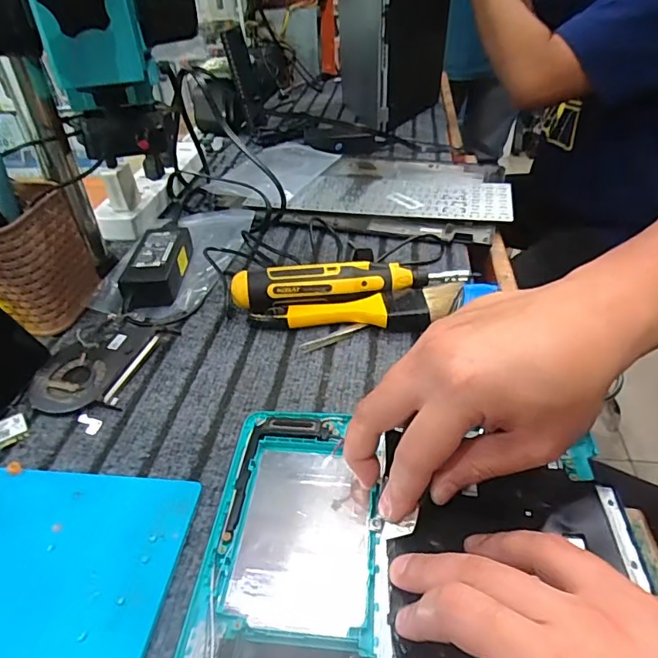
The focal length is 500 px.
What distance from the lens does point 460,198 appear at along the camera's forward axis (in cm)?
60.5

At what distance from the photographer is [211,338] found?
434 mm

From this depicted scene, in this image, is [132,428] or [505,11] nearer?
[132,428]

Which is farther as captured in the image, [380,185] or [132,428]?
[380,185]

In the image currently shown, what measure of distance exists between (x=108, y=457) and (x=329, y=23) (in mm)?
1206

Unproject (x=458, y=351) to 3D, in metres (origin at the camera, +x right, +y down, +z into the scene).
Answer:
(0.064, 0.011, 0.248)

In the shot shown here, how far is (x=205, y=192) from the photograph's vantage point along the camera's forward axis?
67.2cm

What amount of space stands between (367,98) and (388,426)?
0.921 meters

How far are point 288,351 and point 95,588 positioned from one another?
21.3 centimetres

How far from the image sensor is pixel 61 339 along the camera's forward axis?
1.450ft

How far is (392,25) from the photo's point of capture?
1.167 metres

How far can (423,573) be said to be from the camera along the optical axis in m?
0.239

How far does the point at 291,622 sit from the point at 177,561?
0.075 metres

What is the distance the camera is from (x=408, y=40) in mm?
1247

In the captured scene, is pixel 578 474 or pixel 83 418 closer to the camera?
pixel 578 474

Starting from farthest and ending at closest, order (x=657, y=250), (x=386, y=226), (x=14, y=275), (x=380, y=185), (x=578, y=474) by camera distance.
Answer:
1. (x=380, y=185)
2. (x=386, y=226)
3. (x=14, y=275)
4. (x=578, y=474)
5. (x=657, y=250)

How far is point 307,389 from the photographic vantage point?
38.0 cm

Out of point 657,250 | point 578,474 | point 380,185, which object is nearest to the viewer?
point 657,250

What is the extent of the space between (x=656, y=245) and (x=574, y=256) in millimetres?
780

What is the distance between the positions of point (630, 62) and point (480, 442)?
0.727m

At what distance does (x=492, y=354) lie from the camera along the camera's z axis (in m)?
0.242

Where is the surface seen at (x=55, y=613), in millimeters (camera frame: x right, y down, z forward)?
(-140, 146, 256)

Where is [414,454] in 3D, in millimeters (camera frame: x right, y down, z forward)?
(43, 64, 254)
